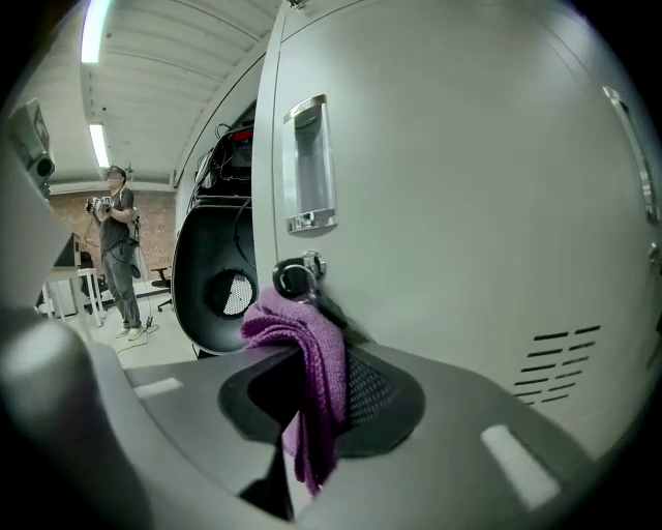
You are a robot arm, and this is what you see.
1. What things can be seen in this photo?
A purple cloth, a gripper, pale metal cabinet doors with handles, a person holding a device, a white table, a chair and ceiling lights are in view.
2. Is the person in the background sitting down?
No, they are standing.
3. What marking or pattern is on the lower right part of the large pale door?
It has rows of short dark slots that look like vents.
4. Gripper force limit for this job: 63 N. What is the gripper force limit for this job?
63 N
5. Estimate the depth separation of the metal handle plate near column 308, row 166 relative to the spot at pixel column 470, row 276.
around 1.5 inches
